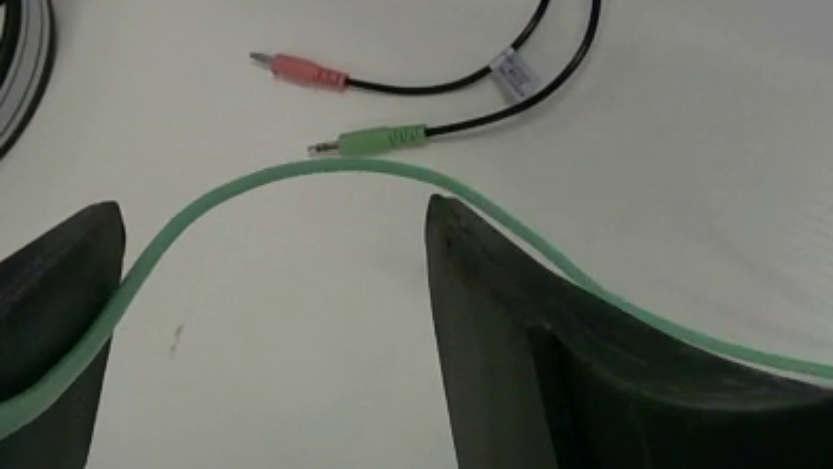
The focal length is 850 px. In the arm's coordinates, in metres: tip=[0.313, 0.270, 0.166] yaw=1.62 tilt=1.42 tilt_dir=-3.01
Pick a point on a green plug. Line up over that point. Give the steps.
Green plug: at (367, 143)
Going straight down, the gripper lands at: (509, 376)
Error right in the picture: about -0.038 m
Error up in the picture: about 0.086 m
Picture right, in the arm's axes = (cos(yaw), sin(yaw)) = (cos(1.62), sin(1.62)) = (-0.049, 0.999)
Picture up, in the arm's axes = (-sin(yaw), cos(yaw)) = (-0.999, -0.049)
Move = error right * picture right + error up * picture up = -0.038 * (-0.049, 0.999) + 0.086 * (-0.999, -0.049) = (-0.084, -0.042) m
Goal = tip + move = (0.313, 0.270) + (-0.084, -0.042) = (0.229, 0.228) m
Length of the move = sqrt((-0.084)^2 + (-0.042)^2) = 0.094 m
Lined up before the move (within 0.02 m)? 0.094 >= 0.02, so no
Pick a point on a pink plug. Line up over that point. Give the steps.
Pink plug: at (299, 69)
Going straight down, the gripper lands at: (509, 376)
Error right in the picture: about -0.064 m
Error up in the picture: about 0.124 m
Picture right, in the arm's axes = (cos(yaw), sin(yaw)) = (cos(1.62), sin(1.62)) = (-0.049, 0.999)
Picture up, in the arm's axes = (-sin(yaw), cos(yaw)) = (-0.999, -0.049)
Move = error right * picture right + error up * picture up = -0.064 * (-0.049, 0.999) + 0.124 * (-0.999, -0.049) = (-0.121, -0.070) m
Goal = tip + move = (0.313, 0.270) + (-0.121, -0.070) = (0.192, 0.200) m
Length of the move = sqrt((-0.121)^2 + (-0.070)^2) = 0.140 m
Lined up before the move (within 0.02 m)? 0.140 >= 0.02, so no
